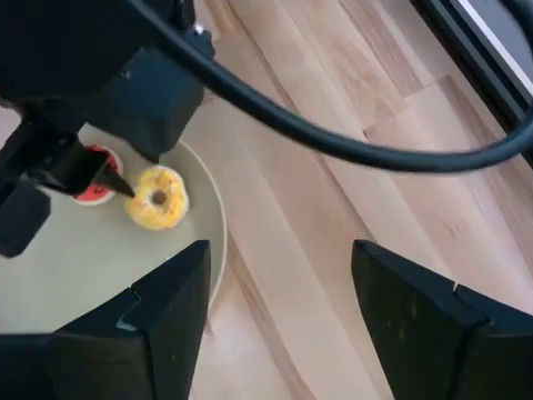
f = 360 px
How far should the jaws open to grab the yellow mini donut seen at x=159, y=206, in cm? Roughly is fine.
I'd put it at 4 centimeters.
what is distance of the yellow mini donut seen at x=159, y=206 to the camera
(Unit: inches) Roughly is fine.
It's about 11 inches away.
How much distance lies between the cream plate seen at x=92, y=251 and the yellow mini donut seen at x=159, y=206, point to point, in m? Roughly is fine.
0.07 meters
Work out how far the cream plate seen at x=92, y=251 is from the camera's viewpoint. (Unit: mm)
Close to 294 millimeters.
